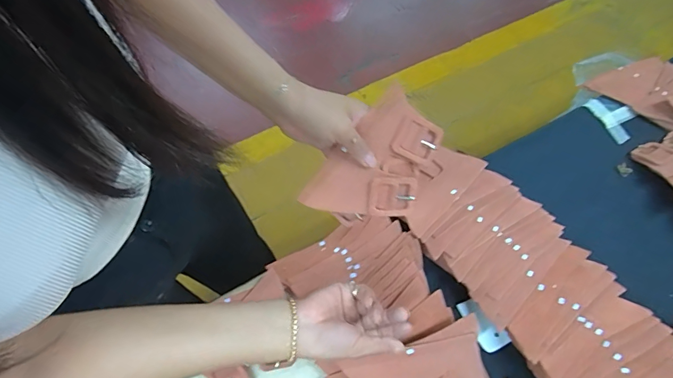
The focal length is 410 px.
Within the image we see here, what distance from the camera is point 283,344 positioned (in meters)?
0.386

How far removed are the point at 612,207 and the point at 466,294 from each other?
0.292 metres

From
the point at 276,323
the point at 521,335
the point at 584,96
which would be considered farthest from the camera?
the point at 584,96

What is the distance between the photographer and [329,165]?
45.6 cm

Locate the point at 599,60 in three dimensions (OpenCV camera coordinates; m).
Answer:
(0.564, -0.276, 0.869)

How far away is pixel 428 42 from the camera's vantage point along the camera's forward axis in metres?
1.964

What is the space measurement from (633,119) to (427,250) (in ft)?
1.521

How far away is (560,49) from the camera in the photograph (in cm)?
171.9

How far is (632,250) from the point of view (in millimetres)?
601

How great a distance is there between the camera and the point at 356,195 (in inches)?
17.80

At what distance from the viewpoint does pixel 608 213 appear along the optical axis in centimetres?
63.0

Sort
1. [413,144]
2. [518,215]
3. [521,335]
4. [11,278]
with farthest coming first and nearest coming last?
[518,215] > [521,335] > [413,144] > [11,278]

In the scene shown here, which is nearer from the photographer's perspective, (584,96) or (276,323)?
(276,323)

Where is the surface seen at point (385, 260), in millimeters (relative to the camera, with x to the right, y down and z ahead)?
(67, 98, 550)

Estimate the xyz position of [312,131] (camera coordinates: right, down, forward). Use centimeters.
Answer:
(-2.4, -5.8, 41.1)

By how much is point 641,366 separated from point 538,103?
142.4 centimetres

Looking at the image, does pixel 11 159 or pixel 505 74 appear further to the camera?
pixel 505 74

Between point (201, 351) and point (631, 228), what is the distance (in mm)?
628

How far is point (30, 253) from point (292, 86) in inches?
9.92

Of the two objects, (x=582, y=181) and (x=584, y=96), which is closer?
(x=582, y=181)

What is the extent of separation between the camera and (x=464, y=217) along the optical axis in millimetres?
563

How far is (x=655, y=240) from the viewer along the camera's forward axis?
60.7 centimetres

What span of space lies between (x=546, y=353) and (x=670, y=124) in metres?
0.471
